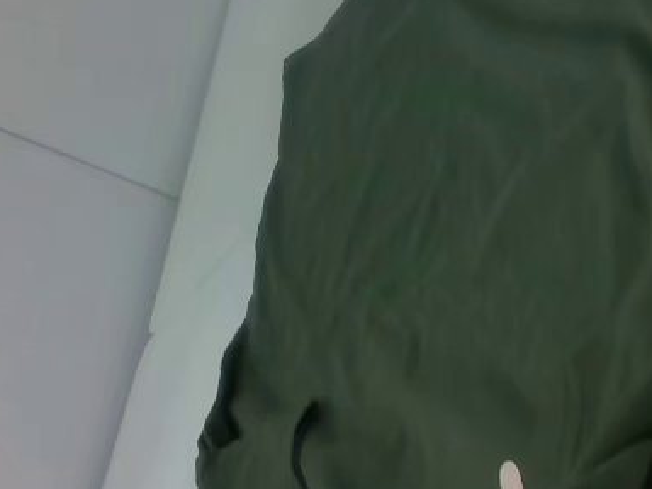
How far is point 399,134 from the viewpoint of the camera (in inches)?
23.62

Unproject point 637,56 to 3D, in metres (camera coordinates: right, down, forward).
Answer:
(0.119, -0.072, 0.391)

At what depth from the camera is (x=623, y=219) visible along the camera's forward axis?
0.36 meters

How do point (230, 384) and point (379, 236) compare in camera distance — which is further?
point (230, 384)

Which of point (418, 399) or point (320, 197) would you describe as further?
point (320, 197)

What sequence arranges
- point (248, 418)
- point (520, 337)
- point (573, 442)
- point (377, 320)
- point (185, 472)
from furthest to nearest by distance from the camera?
point (185, 472), point (248, 418), point (377, 320), point (520, 337), point (573, 442)

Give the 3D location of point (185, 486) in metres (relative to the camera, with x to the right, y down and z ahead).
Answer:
(-0.102, 0.177, 0.761)

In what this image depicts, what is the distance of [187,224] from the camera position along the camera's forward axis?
3.558ft

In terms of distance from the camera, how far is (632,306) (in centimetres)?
32.0

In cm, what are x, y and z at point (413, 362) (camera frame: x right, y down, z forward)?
(4.0, 5.5, 47.4)

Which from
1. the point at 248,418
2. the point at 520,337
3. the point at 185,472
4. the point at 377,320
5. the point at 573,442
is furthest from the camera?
the point at 185,472

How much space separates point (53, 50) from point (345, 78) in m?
0.57

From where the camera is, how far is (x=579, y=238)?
1.263 feet

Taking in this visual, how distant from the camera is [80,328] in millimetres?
1084

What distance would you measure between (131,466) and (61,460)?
0.12m

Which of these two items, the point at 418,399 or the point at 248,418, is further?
the point at 248,418

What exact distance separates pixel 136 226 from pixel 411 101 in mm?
620

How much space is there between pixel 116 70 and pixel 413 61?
0.68m

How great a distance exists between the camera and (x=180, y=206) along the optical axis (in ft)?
3.79

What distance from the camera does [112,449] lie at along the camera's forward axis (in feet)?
3.44

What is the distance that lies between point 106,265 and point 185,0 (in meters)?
0.38

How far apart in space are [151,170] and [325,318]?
641 mm

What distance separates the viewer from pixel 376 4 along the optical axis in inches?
28.75
